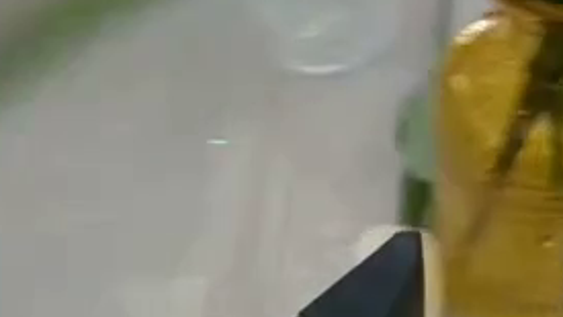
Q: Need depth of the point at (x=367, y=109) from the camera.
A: 30.0 cm, roughly.
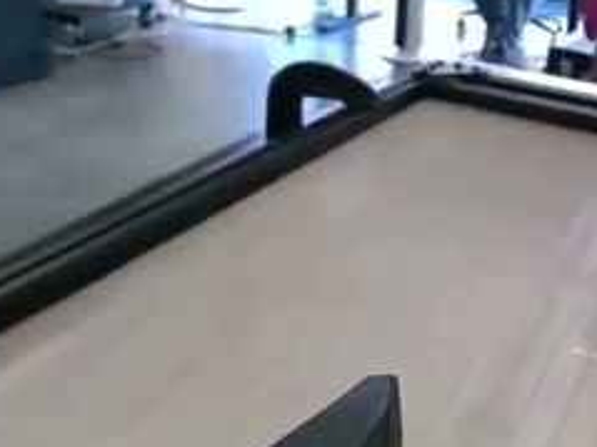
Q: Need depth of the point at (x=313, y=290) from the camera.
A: 46.5 cm, roughly.
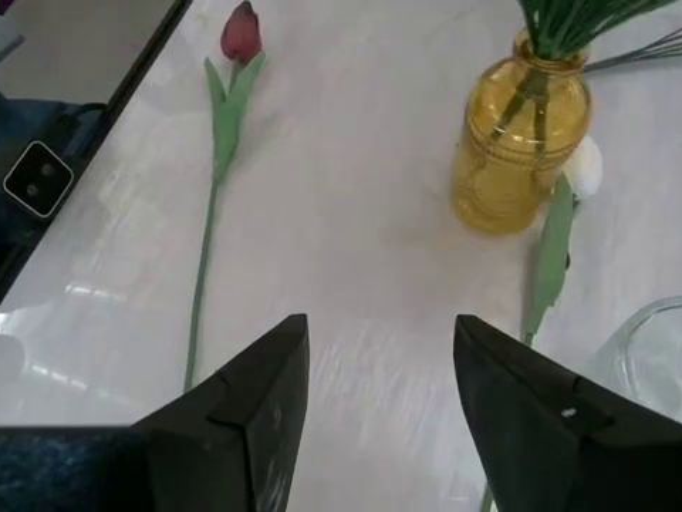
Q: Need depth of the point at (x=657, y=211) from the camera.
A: 31.5 cm, roughly.
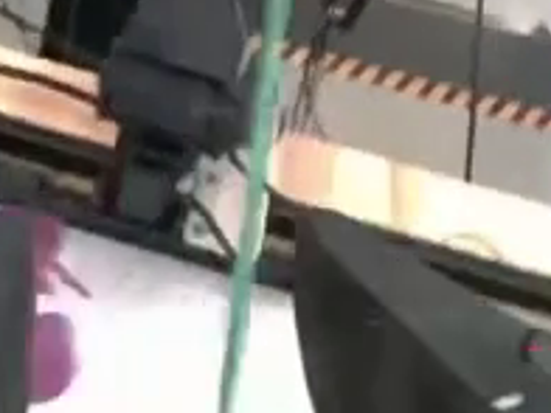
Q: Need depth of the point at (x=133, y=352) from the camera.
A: 55.0 cm, roughly.
